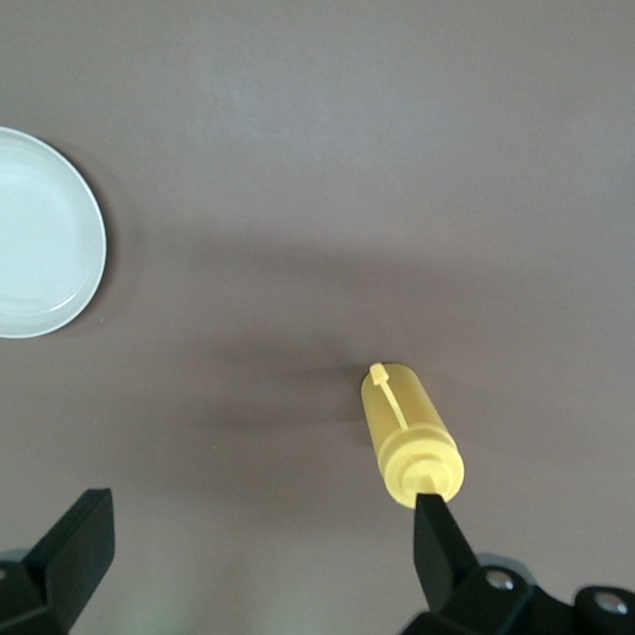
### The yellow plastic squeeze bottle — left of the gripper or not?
no

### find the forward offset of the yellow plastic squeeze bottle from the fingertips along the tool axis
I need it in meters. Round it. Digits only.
0.22

